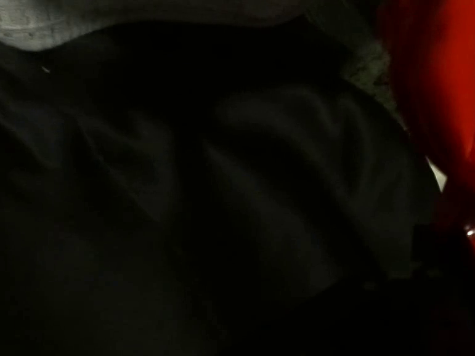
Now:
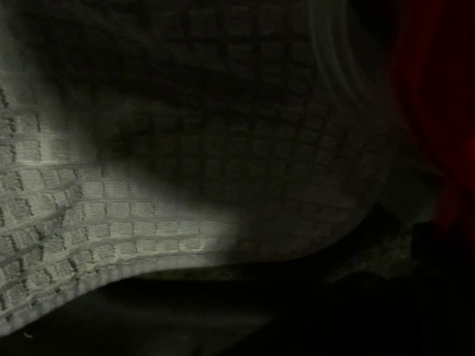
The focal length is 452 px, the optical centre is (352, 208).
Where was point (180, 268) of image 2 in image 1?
[174, 23]
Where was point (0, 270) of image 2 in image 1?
out of view
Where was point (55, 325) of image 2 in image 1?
[68, 64]
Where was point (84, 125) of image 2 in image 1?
out of view
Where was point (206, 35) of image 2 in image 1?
out of view
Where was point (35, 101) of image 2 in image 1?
out of view
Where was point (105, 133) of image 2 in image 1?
out of view
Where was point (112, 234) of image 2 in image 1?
out of view
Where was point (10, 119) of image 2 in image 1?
out of view
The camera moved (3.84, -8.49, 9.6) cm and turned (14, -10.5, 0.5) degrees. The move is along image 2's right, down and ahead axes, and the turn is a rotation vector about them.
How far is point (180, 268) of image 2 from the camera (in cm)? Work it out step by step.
In image 1: (174, 23)
Lens distortion: small
With the camera's turn undone = (174, 23) rotated by (-14, 10.5, -0.5) degrees = (271, 150)
Parallax in y = 150 - 268 = -118 px
Pixels from centre = 150 - 208 = -58 px
Depth = (focal length · move down - pixels from centre · move ahead) / parallax = (452 · (-8.49) - (-58) · 9.6) / (-118) = (-3837.48 - (-556.8)) / (-118) = -3280.68 / (-118) = 27.8 cm
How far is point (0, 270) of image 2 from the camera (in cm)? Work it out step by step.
In image 1: out of view, so can't triangulate
Depth ≈ 20.5 cm
